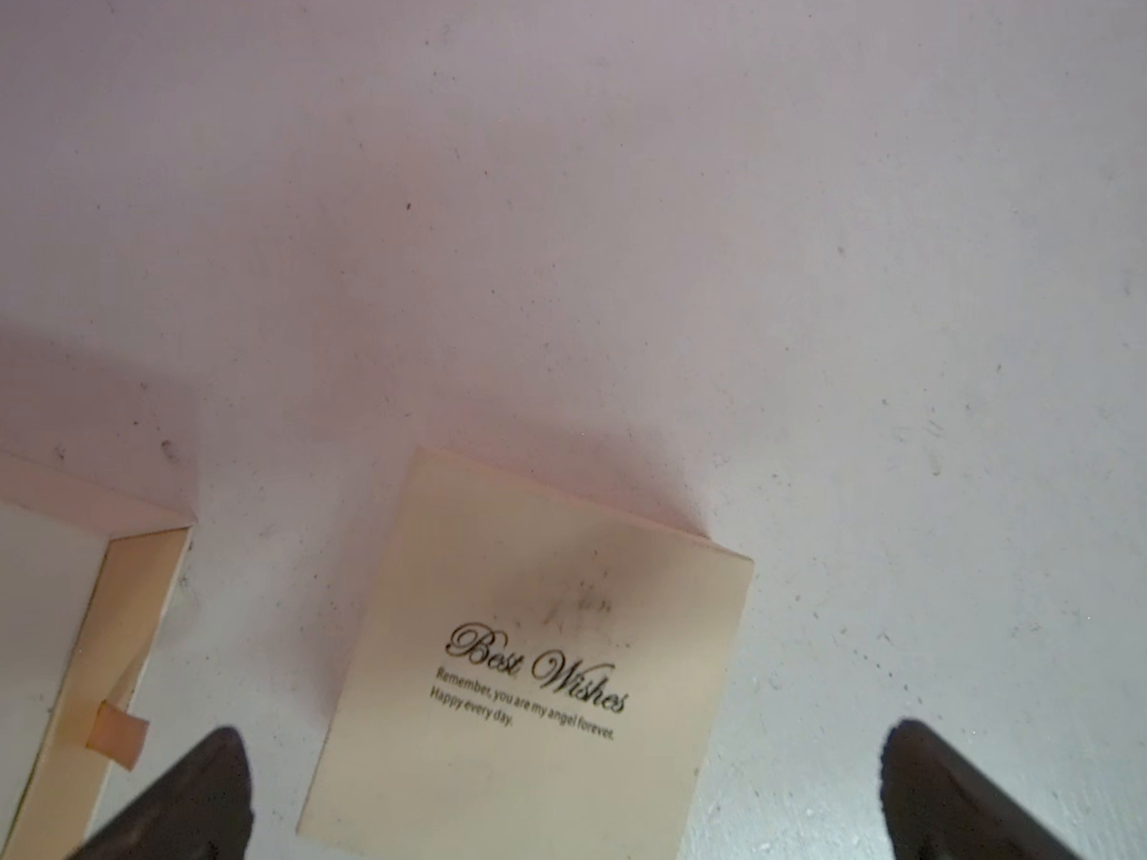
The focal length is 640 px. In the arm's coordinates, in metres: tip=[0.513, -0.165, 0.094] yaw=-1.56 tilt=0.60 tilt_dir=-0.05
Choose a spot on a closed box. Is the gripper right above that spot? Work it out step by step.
Closed box: pixel (521, 695)
Where the gripper would land: (550, 689)
Error right in the image ≈ -0.006 m
Error up in the image ≈ -0.001 m
Image right, in the arm's axes = (cos(yaw), sin(yaw)) = (cos(-1.56), sin(-1.56)) = (0.011, -1.000)
Image up, in the arm's axes = (-sin(yaw), cos(yaw)) = (1.000, 0.011)
Move = error right × image right + error up × image up = -0.006 × (0.011, -1.000) + (-0.001) × (1.000, 0.011) = (-0.001, 0.006) m
Goal = tip + move = (0.513, -0.165) + (-0.001, 0.006) = (0.512, -0.159) m
Distance to move = √((-0.001)² + 0.006²) = 0.006 m
Lined up (within 0.02 m)? 0.006 < 0.02, so yes
